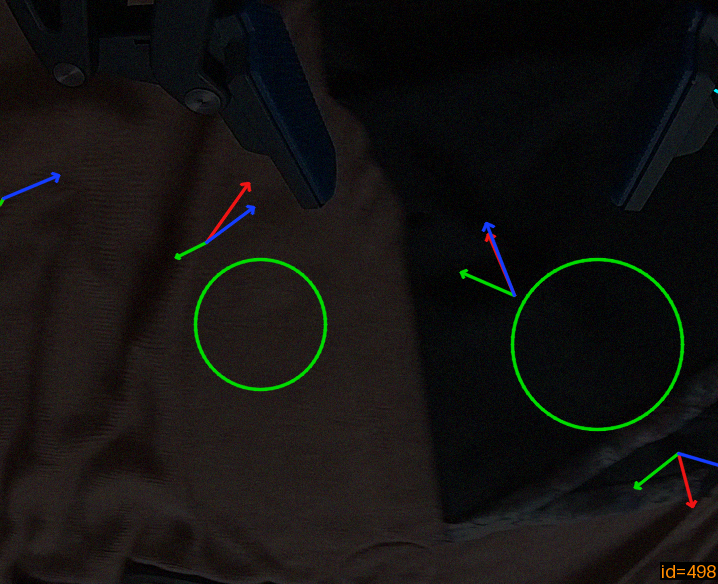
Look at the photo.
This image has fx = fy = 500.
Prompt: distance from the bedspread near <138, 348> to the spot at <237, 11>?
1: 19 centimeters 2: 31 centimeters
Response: 1

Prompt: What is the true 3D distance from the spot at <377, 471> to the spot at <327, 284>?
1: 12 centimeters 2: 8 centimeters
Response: 1

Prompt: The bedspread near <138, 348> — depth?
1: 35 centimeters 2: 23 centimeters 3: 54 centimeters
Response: 2

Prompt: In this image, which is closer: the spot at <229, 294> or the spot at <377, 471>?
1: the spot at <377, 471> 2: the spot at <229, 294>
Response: 2

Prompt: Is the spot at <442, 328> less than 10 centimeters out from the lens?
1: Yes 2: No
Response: 2

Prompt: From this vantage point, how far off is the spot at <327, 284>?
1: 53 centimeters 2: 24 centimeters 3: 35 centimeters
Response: 2

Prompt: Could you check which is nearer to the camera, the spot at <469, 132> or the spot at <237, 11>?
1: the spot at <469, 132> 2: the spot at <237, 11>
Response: 2

